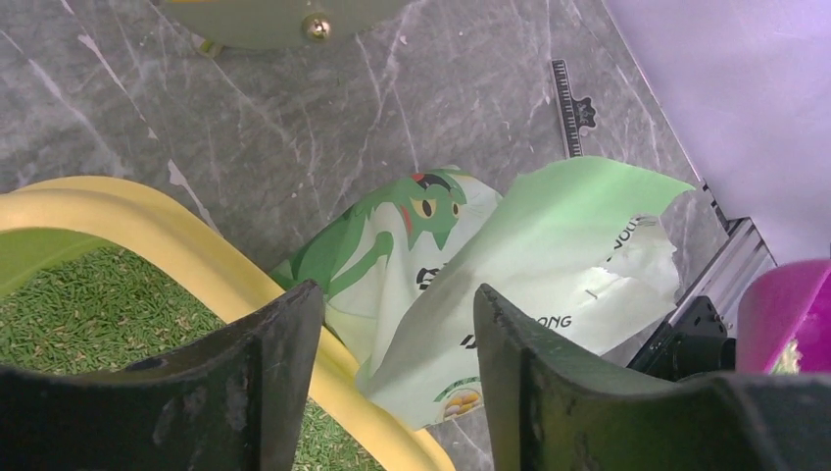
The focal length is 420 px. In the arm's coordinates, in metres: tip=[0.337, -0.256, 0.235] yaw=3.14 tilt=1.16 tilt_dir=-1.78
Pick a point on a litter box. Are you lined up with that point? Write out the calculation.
Litter box: pixel (71, 215)
Spot straight below the gripper: (292, 313)
Gap right in the image ≈ -0.116 m
Gap up in the image ≈ 0.030 m
Image right, in the arm's axes = (cos(yaw), sin(yaw)) = (cos(3.14), sin(3.14)) = (-1.000, 0.002)
Image up, in the arm's axes = (-sin(yaw), cos(yaw)) = (-0.002, -1.000)
Move = gap right × image right + gap up × image up = -0.116 × (-1.000, 0.002) + 0.030 × (-0.002, -1.000) = (0.116, -0.030) m
New position = tip + move = (0.337, -0.256) + (0.116, -0.030) = (0.453, -0.286) m
Distance to move = √(0.116² + (-0.030)²) = 0.120 m
Lined up (within 0.02 m)? 0.120 ≥ 0.02, so no
